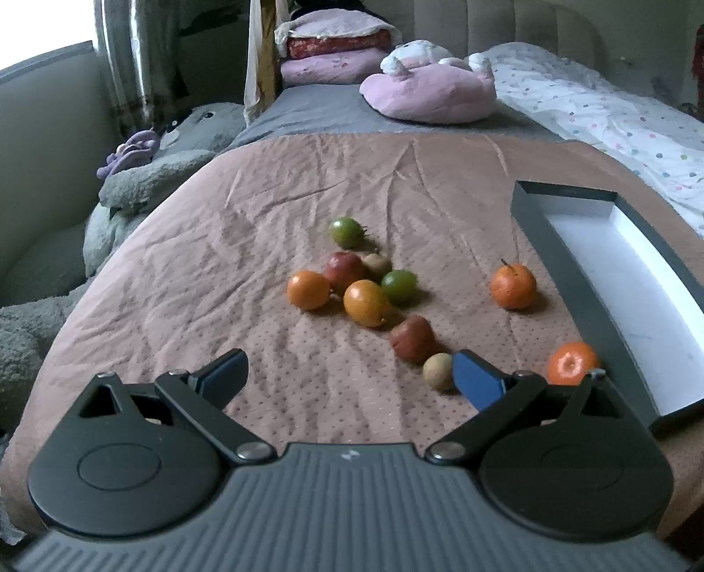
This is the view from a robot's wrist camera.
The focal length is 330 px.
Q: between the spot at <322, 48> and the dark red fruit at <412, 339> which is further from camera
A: The spot at <322, 48>
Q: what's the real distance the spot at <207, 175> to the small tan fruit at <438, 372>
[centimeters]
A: 45.2 cm
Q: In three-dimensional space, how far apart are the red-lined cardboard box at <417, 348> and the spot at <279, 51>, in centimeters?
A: There isn't a red-lined cardboard box in this view.
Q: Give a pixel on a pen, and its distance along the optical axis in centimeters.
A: I can't answer that: there isn't a pen in the photo.
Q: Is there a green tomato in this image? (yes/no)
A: Yes
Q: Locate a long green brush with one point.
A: I don't see any long green brush in this image.
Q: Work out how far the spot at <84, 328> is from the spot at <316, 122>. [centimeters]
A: 63.5 cm
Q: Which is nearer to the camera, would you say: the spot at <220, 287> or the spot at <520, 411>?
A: The spot at <520, 411>
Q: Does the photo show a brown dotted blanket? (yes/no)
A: Yes
